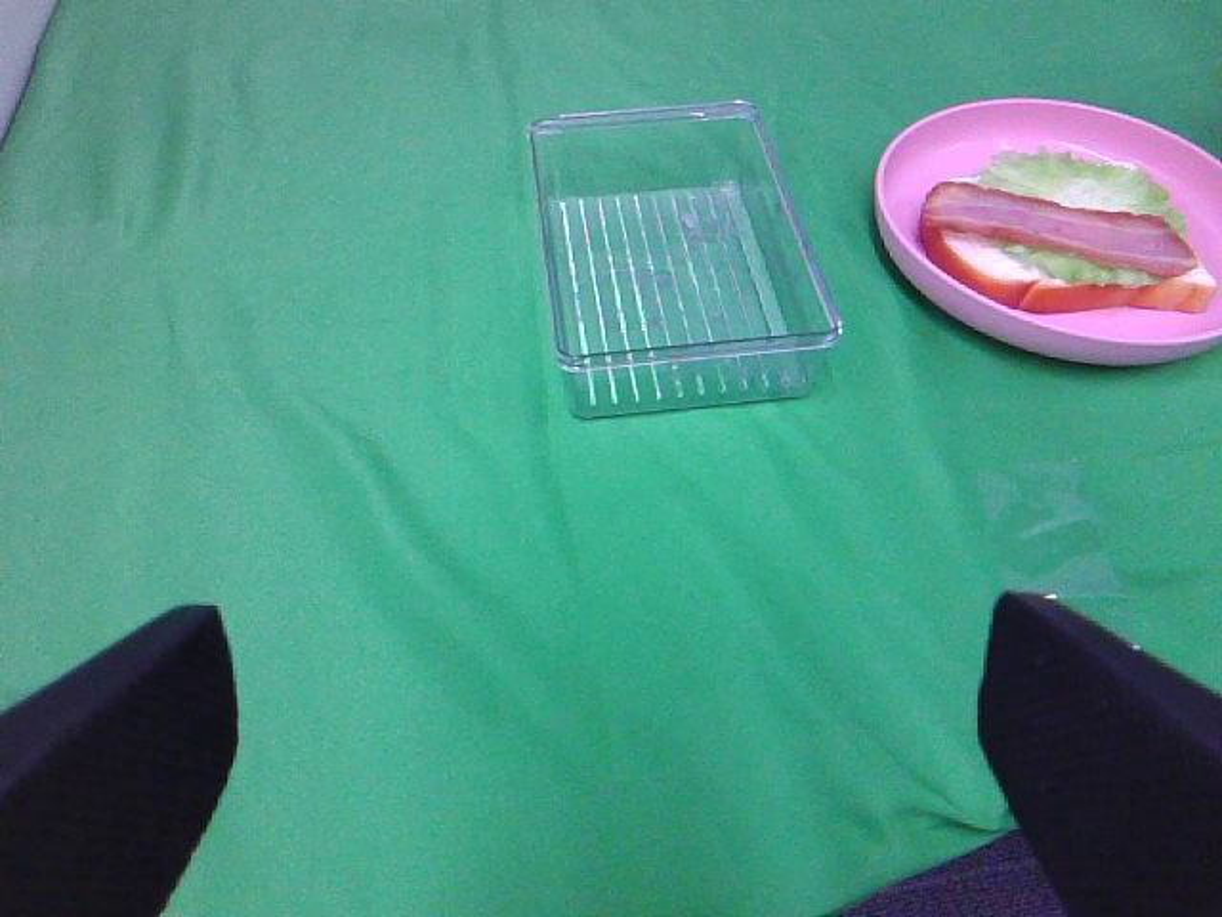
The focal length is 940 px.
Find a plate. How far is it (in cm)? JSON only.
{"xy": [957, 142], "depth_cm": 57.8}
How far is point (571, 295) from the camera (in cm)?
51.8
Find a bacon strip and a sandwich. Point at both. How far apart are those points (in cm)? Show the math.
Bacon strip: at (1121, 239), depth ~ 50.0 cm
Sandwich: at (1051, 230), depth ~ 50.3 cm
Offset in the image plane ~ 3.6 cm
Depth offset = 50.3 - 50.0 = 0.3 cm
Straight-line distance = sqrt(offset in the image plane**2 + depth offset**2) = sqrt(3.6**2 + 0.3**2) = 3.6 cm
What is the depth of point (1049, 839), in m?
0.11
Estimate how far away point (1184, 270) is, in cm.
49.0
